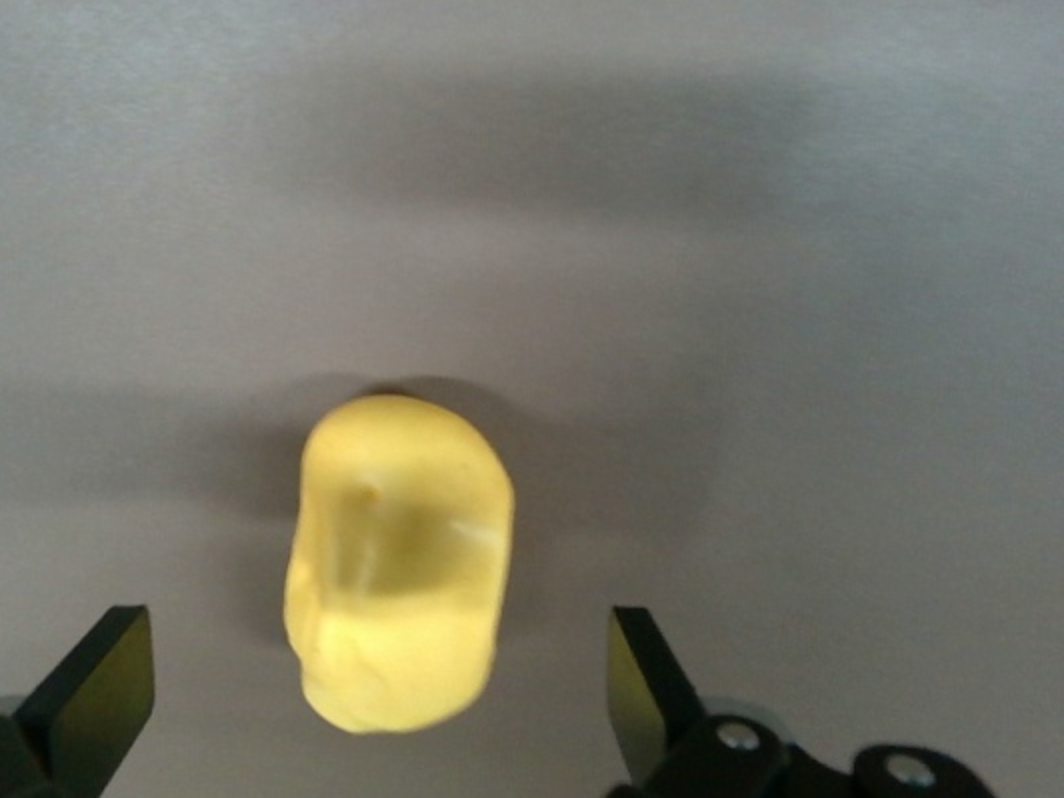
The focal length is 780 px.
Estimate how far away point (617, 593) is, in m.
0.227
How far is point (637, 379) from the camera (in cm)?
20.6
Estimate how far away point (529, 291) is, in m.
0.199
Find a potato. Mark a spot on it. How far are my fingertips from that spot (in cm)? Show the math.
Where the fingertips would meet: pixel (381, 657), depth ≈ 16.4 cm
Potato: pixel (401, 559), depth ≈ 16.7 cm
Forward = object depth - fingertip depth = 16.7 - 16.4 = 0.3 cm
Right of the fingertips ≈ 0.4 cm
Down from the fingertips ≈ -2.0 cm
Distance = sqrt(forward^2 + right^2 + down^2) = sqrt(0.3^2 + 0.4^2 + (-2.0)^2) = 2.1 cm
